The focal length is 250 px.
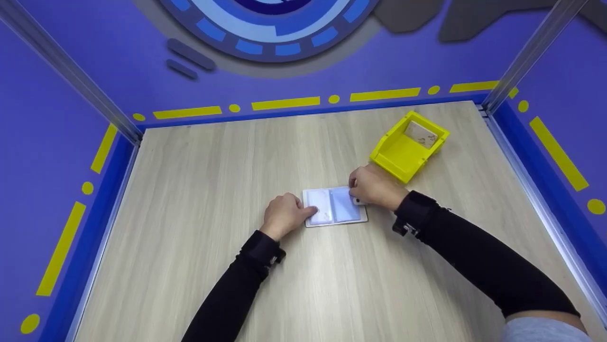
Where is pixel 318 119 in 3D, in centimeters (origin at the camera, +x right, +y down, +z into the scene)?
(6.1, -15.4, 83.1)

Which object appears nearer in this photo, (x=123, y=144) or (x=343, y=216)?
(x=343, y=216)

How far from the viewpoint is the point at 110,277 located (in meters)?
0.62

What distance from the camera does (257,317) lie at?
1.801ft

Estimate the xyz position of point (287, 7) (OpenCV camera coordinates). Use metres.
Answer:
(-0.029, -0.359, 0.567)

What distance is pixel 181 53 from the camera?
64.4 centimetres

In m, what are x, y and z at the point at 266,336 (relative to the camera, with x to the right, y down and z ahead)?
(-0.070, 0.359, 0.530)

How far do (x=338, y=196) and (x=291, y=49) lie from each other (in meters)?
0.41

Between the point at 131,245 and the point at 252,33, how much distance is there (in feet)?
2.04

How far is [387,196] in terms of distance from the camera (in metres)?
0.52

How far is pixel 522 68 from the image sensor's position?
0.71 meters

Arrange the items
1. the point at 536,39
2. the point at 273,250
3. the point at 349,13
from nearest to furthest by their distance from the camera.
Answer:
1. the point at 273,250
2. the point at 349,13
3. the point at 536,39

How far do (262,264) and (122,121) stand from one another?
677 mm

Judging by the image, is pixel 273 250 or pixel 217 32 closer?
pixel 273 250

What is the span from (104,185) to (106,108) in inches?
9.10

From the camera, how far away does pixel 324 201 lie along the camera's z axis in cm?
67.1

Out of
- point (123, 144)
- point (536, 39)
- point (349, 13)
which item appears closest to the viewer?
point (349, 13)

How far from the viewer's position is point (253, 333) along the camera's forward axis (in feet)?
1.75

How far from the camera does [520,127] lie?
752 millimetres

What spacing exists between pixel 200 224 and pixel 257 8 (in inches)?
21.58

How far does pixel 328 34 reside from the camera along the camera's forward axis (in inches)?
24.59

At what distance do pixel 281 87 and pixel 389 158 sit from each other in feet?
1.24
